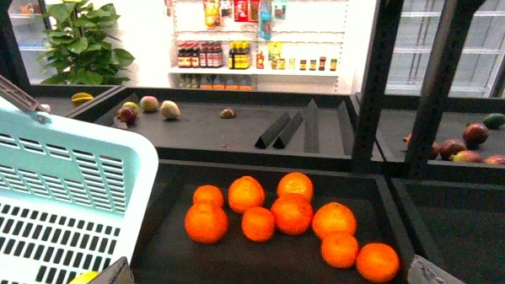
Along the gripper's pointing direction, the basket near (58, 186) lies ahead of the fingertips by 31.5 centimeters.
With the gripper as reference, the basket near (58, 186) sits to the left.
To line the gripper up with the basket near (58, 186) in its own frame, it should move 24.8 centimeters to the left and 15.1 centimeters down.
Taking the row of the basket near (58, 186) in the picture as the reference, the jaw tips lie below it.
